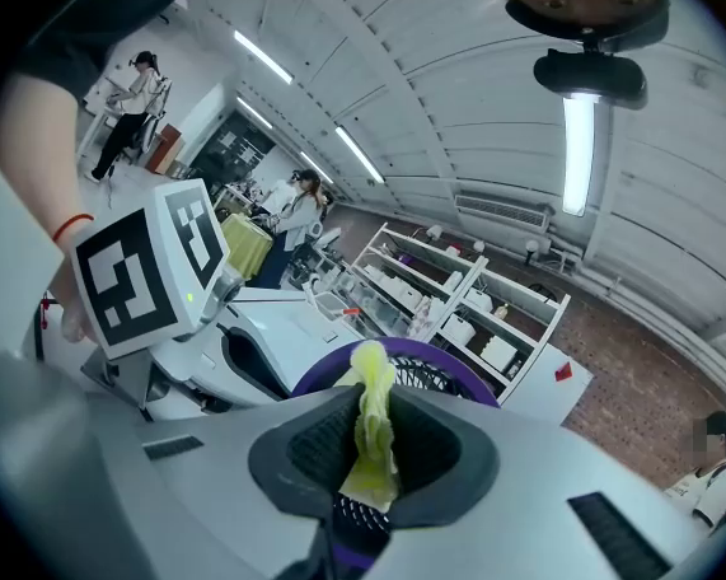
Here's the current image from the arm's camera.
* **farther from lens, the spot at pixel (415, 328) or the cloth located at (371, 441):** spot at pixel (415, 328)
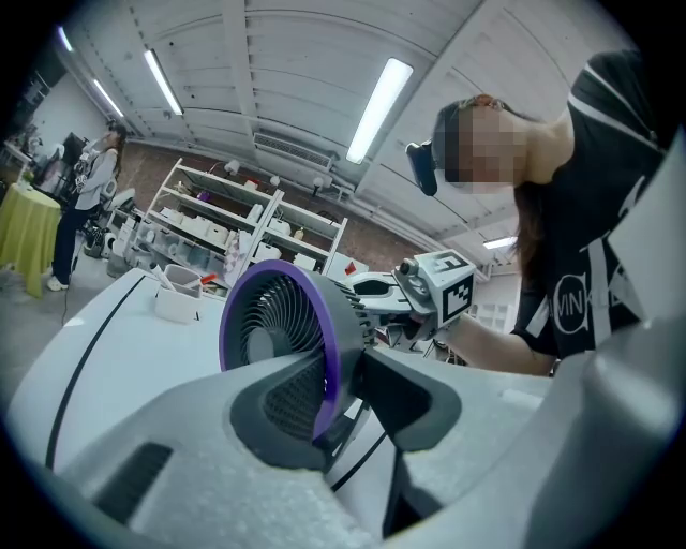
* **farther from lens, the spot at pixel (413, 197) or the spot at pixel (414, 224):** spot at pixel (414, 224)
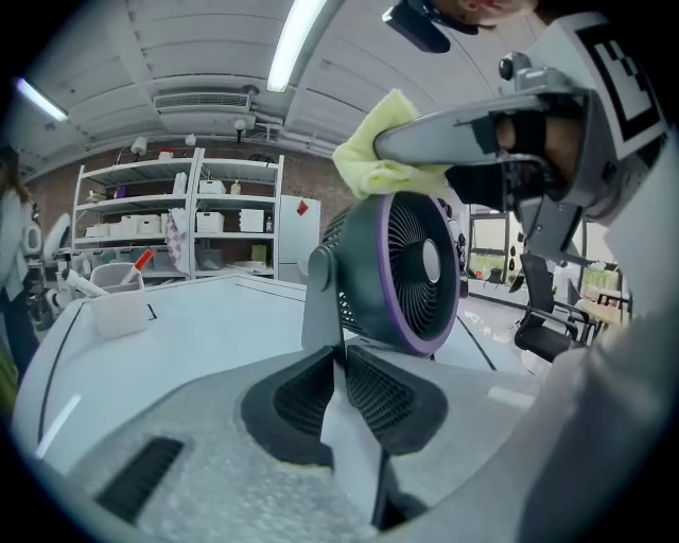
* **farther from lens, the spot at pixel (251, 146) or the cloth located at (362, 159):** spot at pixel (251, 146)
